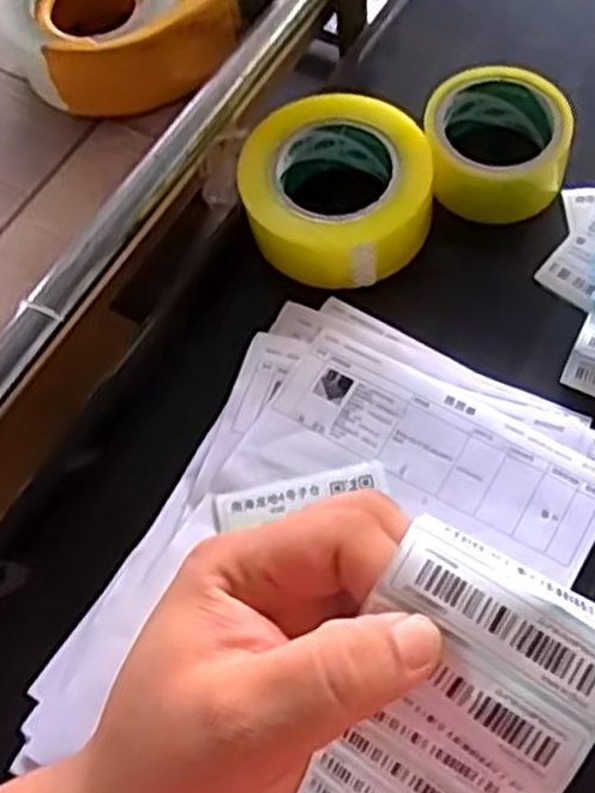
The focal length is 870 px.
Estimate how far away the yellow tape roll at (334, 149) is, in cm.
56.9
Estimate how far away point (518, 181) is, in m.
0.569
